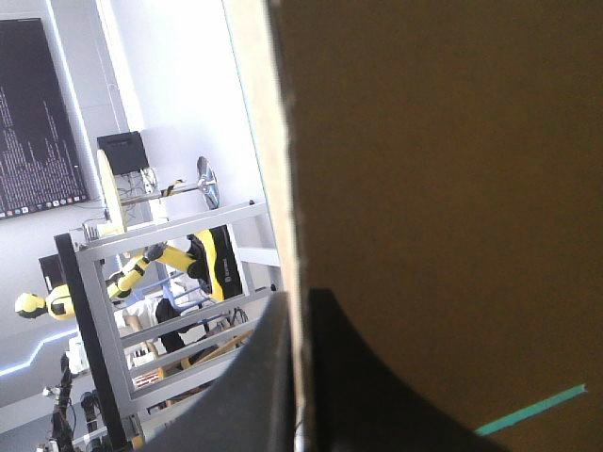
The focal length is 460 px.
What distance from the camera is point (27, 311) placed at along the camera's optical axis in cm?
316.3

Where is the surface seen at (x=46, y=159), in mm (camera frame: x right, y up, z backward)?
(-2754, 474, -5159)

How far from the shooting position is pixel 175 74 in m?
3.454

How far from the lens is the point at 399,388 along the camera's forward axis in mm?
74

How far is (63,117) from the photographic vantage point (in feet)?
16.943

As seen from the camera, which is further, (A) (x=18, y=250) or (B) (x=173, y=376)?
(A) (x=18, y=250)

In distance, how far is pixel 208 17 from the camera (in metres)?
2.687

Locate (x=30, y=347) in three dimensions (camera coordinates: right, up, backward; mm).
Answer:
(-2678, -1459, -4721)

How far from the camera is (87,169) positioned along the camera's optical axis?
5312 millimetres

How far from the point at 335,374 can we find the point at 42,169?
5.816 m

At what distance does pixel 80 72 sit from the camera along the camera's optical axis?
5068mm

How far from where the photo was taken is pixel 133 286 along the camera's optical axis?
3.267m

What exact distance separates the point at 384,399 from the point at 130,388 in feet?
5.912

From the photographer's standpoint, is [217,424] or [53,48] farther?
[53,48]

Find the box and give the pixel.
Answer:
[442, 189]

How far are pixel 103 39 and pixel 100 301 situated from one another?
443.3 centimetres

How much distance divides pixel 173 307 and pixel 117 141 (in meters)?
2.401

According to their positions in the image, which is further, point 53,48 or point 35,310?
point 53,48
